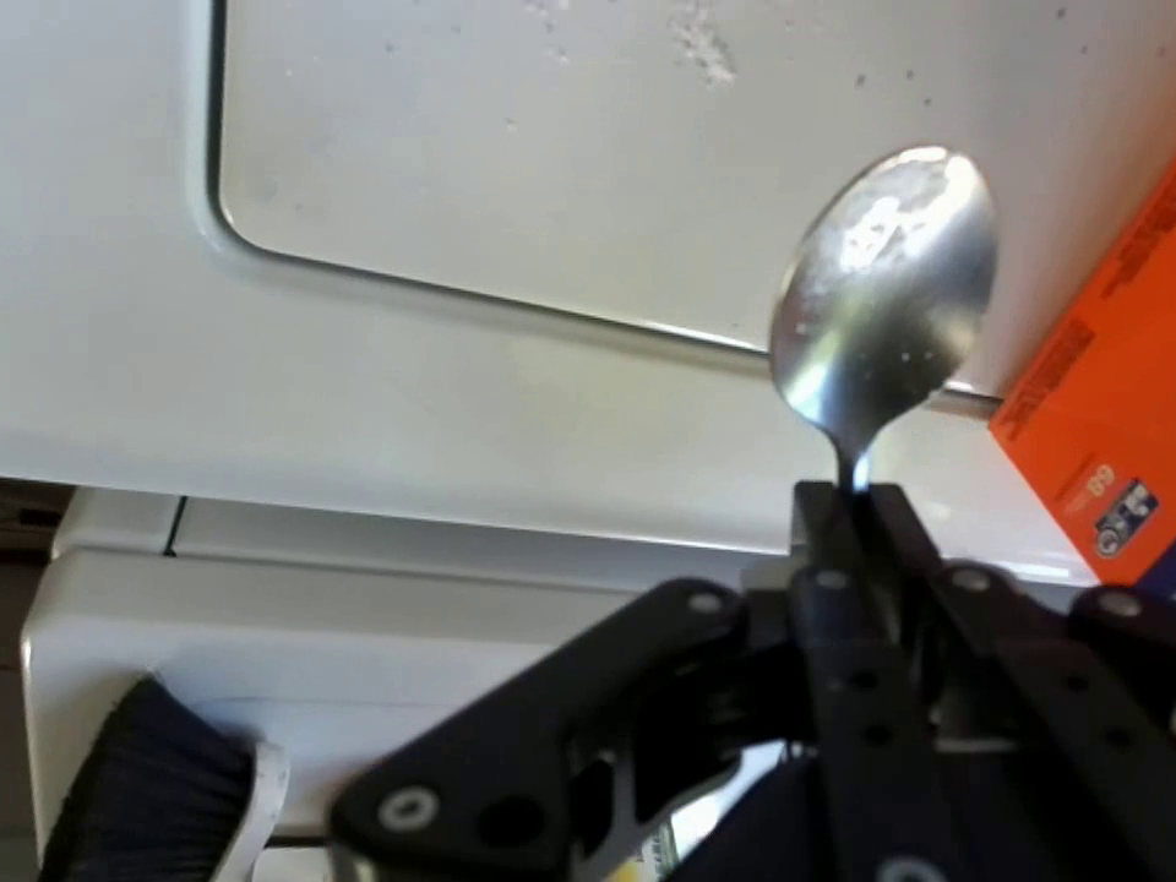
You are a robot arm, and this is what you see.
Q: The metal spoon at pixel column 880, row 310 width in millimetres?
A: 49 mm
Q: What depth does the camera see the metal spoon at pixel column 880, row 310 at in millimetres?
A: 150 mm
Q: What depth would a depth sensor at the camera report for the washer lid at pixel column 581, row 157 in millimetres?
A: 246 mm
